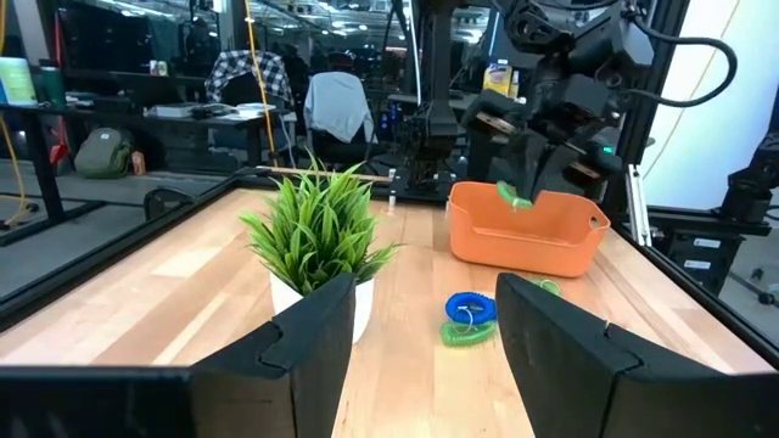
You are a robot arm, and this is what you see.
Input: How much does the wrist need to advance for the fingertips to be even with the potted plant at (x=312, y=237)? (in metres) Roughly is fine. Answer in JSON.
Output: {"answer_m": 0.17}
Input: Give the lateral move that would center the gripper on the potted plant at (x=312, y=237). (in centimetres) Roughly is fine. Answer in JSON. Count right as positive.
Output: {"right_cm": -7}
